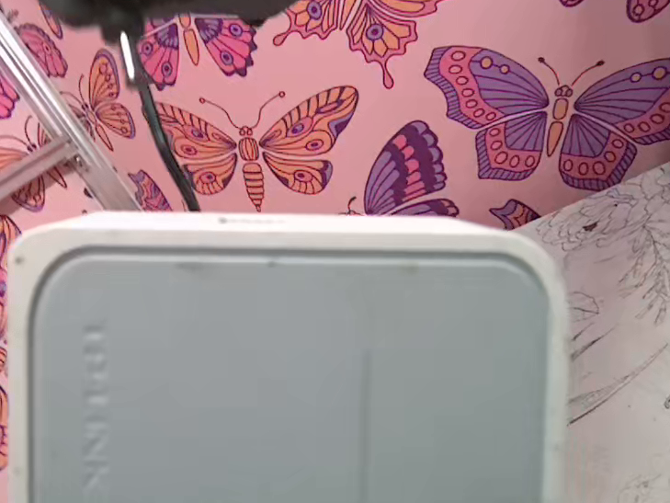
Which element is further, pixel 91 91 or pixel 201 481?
pixel 91 91

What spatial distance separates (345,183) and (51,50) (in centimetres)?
48.2

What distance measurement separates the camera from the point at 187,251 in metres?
0.07

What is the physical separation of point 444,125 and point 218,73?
12.06 inches

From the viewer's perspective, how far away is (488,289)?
0.08 meters

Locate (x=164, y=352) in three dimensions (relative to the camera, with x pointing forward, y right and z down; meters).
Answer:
(0.075, -0.021, 0.011)

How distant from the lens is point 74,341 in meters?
0.07

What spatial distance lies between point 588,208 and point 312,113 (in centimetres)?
34.5

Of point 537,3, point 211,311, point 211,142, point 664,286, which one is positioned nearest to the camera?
point 211,311

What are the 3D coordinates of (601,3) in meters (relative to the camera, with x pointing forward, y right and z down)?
(0.645, 0.269, -0.239)

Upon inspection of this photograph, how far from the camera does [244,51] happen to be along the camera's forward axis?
0.79 m

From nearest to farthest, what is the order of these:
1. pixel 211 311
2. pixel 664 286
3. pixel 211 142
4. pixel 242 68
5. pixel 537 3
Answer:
pixel 211 311
pixel 664 286
pixel 537 3
pixel 242 68
pixel 211 142

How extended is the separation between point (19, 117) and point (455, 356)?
977mm

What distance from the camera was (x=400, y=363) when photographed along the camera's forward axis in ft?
0.26

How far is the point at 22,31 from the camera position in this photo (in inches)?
34.94

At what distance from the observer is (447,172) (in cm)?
78.6

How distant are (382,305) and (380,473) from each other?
0.77 inches

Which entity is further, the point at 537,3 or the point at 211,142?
the point at 211,142

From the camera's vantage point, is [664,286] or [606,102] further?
[606,102]

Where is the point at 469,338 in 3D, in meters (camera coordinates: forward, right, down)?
(0.080, 0.016, 0.010)

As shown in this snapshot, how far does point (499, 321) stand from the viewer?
8.0 centimetres

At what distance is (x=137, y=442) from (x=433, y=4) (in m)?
0.69

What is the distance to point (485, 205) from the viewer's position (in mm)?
792
